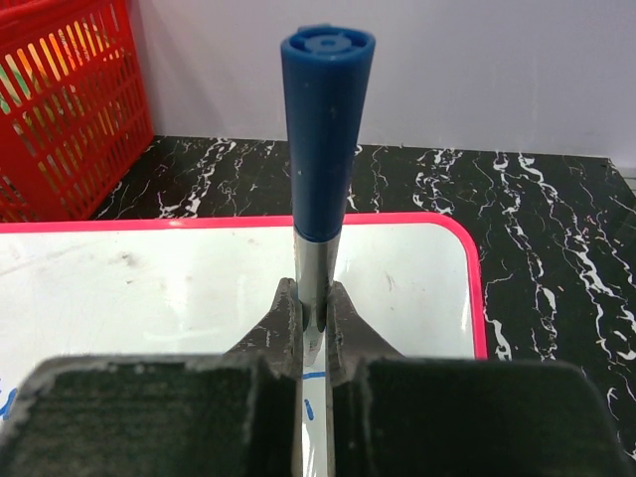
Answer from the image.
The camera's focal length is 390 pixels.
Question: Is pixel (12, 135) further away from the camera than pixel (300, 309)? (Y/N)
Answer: Y

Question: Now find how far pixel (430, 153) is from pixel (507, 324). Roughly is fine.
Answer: Approximately 31 cm.

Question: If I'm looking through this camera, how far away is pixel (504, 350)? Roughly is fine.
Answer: Roughly 35 cm from the viewpoint.

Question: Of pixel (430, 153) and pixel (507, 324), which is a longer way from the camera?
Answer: pixel (430, 153)

